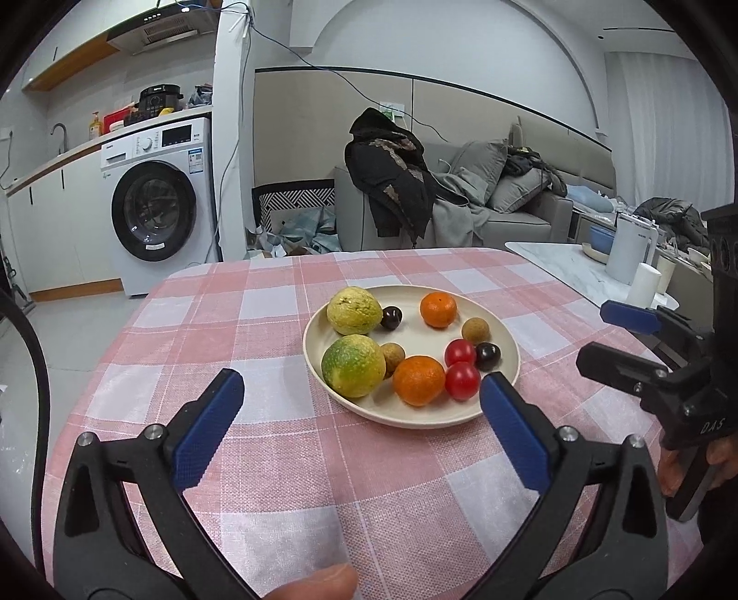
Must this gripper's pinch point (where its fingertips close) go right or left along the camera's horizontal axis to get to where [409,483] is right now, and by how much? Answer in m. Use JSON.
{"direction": "right", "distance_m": 0.031}

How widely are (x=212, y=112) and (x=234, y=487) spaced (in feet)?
4.354

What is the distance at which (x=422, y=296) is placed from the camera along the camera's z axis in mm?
329

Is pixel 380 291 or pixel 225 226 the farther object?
pixel 225 226

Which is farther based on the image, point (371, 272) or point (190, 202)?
point (190, 202)

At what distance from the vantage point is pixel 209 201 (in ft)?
3.619

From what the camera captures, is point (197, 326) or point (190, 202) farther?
point (190, 202)

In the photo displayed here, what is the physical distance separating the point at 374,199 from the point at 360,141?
0.289 meters

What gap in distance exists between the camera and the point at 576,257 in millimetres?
838

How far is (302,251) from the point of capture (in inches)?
58.31

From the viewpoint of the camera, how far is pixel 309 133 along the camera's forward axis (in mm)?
1551

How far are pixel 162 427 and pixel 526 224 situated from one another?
1.609 m

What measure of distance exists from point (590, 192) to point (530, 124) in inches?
29.54

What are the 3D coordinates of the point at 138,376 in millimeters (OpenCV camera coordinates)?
(-219, 86, 205)

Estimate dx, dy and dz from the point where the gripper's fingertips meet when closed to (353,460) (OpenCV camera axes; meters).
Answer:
(-0.005, 0.079, 0.033)

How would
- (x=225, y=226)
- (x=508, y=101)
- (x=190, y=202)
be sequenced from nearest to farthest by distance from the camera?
(x=190, y=202) < (x=225, y=226) < (x=508, y=101)

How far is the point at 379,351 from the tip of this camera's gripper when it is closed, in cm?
7.6

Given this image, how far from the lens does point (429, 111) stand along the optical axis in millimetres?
1620

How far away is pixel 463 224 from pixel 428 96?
108.3 cm

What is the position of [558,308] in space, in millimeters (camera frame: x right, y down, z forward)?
(291, 29, 343)

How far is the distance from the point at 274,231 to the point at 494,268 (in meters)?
1.549

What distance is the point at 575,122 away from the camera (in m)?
1.845

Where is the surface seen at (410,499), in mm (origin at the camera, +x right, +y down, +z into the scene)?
(30, 129, 137)

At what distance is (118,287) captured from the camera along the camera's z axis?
3.889 feet

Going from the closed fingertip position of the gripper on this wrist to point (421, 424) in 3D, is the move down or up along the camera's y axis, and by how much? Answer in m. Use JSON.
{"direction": "down", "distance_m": 0.050}

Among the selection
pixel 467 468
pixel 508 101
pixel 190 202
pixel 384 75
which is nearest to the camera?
pixel 467 468

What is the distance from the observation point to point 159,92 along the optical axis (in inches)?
38.04
